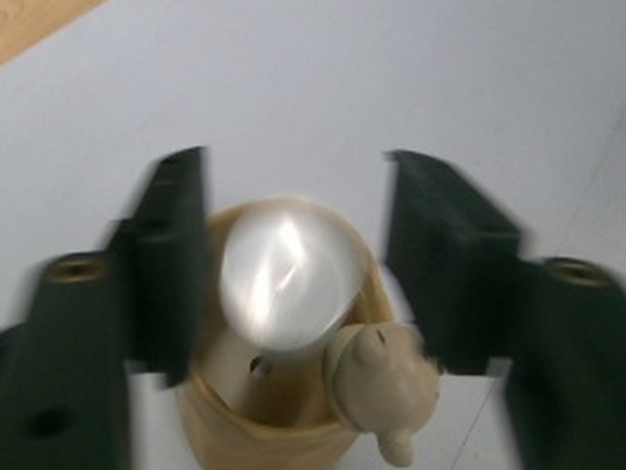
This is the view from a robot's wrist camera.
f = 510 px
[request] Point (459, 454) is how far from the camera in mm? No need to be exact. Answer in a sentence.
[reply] The picture puts point (459, 454) at a depth of 217 mm.
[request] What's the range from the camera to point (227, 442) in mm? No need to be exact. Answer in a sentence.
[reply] Relative to the camera, point (227, 442) sits at a depth of 151 mm.
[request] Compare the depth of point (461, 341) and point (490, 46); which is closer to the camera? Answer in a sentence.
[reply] Comparing point (461, 341) and point (490, 46), the smaller distance from the camera belongs to point (461, 341).
